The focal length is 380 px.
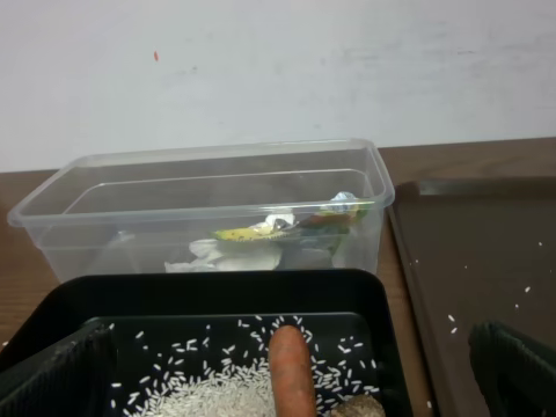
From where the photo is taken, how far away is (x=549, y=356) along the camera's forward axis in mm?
71

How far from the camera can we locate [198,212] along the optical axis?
290 mm

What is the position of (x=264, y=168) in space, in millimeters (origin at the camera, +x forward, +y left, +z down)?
(407, 14, -43)

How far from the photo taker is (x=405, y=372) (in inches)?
10.24

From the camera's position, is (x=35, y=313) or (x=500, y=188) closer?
(x=35, y=313)

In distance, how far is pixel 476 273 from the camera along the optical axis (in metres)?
0.34

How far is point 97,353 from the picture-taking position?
89mm

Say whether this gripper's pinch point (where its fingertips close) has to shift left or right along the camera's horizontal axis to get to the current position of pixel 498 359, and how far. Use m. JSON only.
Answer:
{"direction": "right", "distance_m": 0.047}

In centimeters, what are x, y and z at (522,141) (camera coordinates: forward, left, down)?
(58.2, -39.2, -10.7)

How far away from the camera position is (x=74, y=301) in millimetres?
326

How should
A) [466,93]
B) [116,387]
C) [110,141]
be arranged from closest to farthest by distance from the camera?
[116,387] < [466,93] < [110,141]

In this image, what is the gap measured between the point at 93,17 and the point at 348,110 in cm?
38.9

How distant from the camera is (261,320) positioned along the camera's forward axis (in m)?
0.32

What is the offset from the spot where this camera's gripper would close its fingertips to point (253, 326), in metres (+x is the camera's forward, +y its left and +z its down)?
(0.216, 0.023, 0.063)

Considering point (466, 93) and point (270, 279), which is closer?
point (270, 279)

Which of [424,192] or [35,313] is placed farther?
[424,192]

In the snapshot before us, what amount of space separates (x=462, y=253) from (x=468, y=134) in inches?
12.04

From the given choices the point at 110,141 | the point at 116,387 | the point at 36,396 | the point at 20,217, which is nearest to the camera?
the point at 36,396

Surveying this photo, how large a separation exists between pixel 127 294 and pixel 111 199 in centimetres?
14.9

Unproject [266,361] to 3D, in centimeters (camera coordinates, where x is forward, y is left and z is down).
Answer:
(27.9, 0.8, 11.4)

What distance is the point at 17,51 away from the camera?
0.56 meters

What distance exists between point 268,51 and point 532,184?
396 millimetres

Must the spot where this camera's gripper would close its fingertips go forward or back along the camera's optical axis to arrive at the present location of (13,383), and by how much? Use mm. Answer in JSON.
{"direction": "back", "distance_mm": 31}

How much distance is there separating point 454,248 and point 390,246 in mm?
63

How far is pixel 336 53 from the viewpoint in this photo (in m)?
0.54

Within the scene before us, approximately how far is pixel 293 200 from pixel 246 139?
0.23 m

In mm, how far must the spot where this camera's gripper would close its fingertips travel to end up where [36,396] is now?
53
